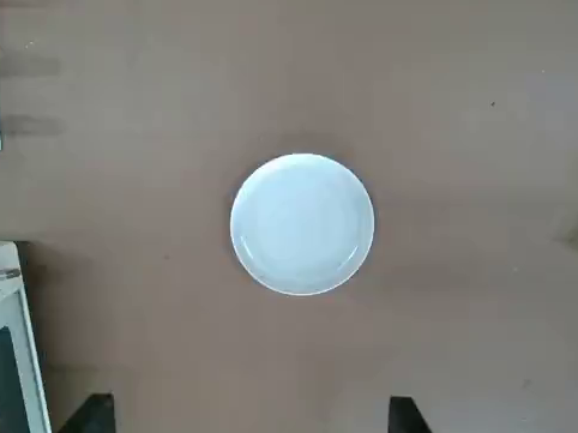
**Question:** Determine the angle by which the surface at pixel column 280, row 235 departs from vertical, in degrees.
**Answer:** 90

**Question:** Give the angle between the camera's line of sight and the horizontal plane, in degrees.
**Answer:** 82

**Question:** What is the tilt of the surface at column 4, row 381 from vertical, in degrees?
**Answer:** 3

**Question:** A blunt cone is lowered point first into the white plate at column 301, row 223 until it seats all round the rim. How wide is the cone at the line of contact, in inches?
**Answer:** 6.5

